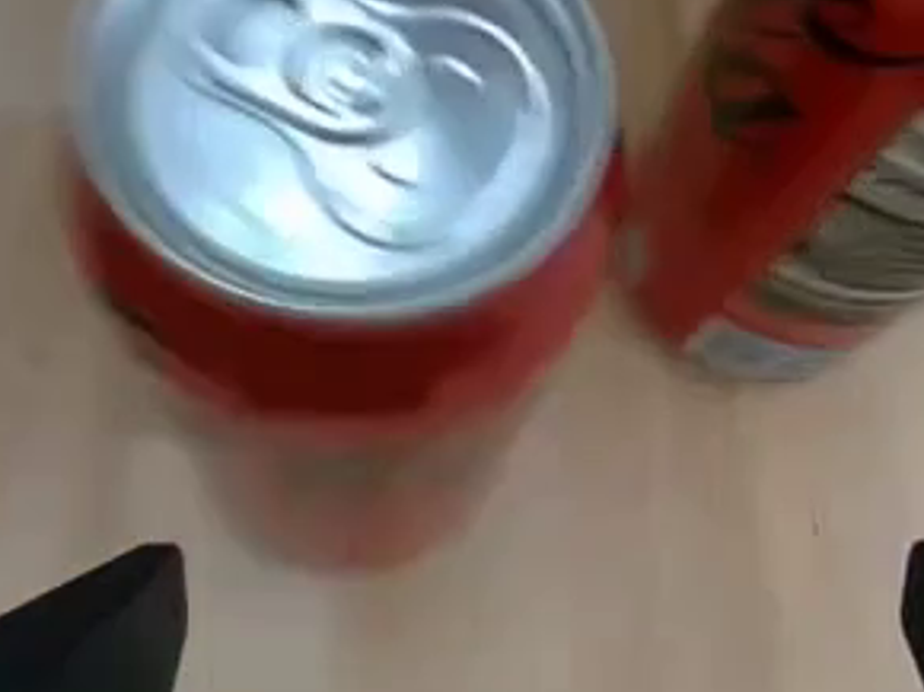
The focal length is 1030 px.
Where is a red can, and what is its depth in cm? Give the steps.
Pixel: (345, 125)
Edge pixels: (71, 208), (606, 218)
Span in the image = sqrt((606 - 71)^2 + (218 - 208)^2) = 535 px
Real span ≈ 5.5 cm
Distance from the camera = focal length * real span / span in the image = 1030 * 5.5 / 535 = 10.6 cm
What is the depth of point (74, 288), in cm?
22.3
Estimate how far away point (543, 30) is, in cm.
11.1
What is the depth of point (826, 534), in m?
0.225
